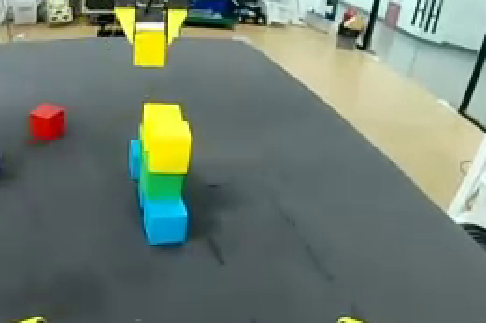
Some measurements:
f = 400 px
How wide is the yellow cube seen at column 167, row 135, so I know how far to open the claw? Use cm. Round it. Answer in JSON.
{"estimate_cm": 3}
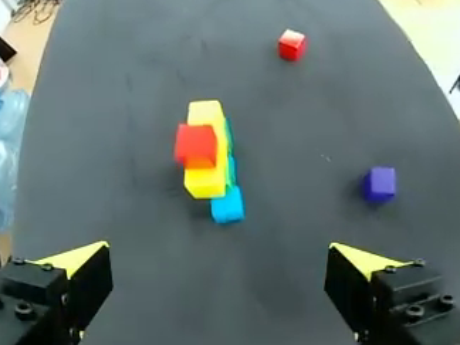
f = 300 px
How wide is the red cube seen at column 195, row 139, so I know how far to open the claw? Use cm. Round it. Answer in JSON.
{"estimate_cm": 3}
